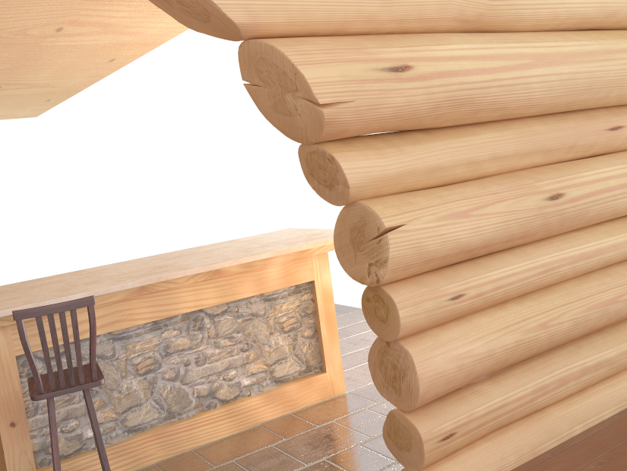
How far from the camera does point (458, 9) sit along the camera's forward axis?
374 cm

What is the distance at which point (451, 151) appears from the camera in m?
3.78

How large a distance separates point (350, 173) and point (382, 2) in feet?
2.88

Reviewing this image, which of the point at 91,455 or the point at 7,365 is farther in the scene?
the point at 91,455

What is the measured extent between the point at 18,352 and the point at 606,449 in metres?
3.50

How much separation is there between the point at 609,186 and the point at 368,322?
193 cm

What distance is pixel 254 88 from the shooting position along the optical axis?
3.38m

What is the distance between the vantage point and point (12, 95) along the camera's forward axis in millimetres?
7564

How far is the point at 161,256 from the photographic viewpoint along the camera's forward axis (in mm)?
5380

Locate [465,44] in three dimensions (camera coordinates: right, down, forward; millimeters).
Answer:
(826, -1038, 3701)

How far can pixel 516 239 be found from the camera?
4.01 m

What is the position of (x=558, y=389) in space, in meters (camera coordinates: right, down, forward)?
(1.50, 0.95, 4.22)

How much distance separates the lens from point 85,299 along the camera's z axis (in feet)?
11.4

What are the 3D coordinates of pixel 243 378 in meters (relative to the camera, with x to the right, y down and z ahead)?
(-0.52, 1.06, 4.97)

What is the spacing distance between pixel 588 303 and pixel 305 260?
199 centimetres

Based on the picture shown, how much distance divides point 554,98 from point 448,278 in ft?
4.45

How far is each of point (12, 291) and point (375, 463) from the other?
2.67 meters

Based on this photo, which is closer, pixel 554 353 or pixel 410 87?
pixel 410 87

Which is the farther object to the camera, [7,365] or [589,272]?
[589,272]

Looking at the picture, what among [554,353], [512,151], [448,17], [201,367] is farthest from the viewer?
[201,367]

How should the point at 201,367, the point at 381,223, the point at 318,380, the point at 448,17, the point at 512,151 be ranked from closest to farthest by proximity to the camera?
the point at 381,223
the point at 448,17
the point at 512,151
the point at 201,367
the point at 318,380

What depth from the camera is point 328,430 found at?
4.70 m

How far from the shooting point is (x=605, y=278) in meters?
4.53
